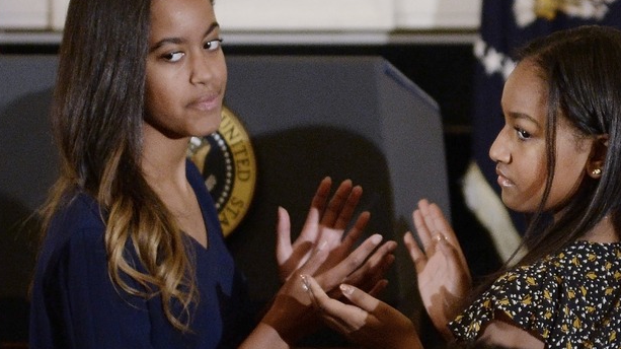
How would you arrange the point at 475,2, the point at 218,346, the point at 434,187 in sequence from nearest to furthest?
1. the point at 218,346
2. the point at 434,187
3. the point at 475,2

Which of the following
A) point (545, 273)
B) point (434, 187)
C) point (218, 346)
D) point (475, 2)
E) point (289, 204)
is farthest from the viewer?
point (475, 2)

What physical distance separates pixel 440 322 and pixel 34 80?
3.74 feet

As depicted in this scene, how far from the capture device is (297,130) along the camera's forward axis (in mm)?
4133

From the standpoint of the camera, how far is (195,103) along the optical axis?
3.41 meters

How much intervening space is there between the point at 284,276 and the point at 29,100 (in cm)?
74

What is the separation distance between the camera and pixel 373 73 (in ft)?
13.3

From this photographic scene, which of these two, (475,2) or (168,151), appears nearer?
(168,151)

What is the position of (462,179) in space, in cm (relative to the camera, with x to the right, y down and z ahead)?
(48, 1, 688)

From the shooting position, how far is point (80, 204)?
3147 millimetres

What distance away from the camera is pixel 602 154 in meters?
3.08

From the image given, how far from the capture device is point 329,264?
12.4ft

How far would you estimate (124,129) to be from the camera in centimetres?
326

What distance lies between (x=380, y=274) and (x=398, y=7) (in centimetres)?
354

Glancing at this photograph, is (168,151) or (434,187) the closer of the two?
(168,151)

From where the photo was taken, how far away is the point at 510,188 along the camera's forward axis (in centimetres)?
319

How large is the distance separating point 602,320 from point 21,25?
15.7 ft

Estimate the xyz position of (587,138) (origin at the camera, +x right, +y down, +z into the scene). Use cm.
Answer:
(39, -5, 305)

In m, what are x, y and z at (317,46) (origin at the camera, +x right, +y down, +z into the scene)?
(0.02, -0.43, 7.22)

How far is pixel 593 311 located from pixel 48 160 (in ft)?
5.46

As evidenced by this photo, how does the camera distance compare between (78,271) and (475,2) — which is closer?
(78,271)

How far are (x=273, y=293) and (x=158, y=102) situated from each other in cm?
86

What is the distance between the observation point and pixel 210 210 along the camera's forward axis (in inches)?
149
